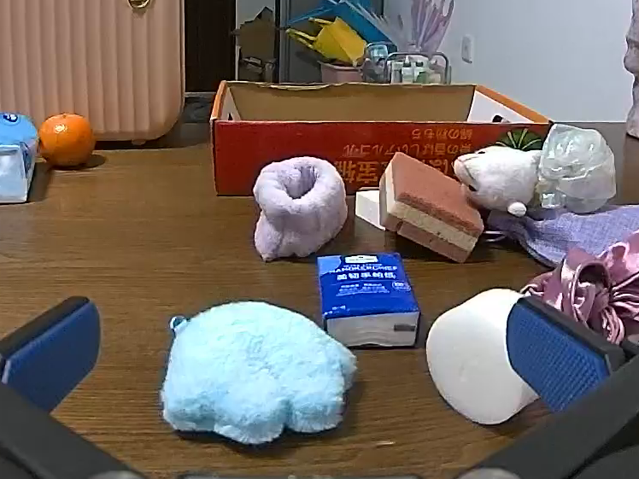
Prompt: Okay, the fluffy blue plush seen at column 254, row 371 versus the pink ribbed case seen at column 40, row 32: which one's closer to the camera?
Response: fluffy blue plush

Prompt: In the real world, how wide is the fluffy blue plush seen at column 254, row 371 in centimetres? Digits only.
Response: 8.2

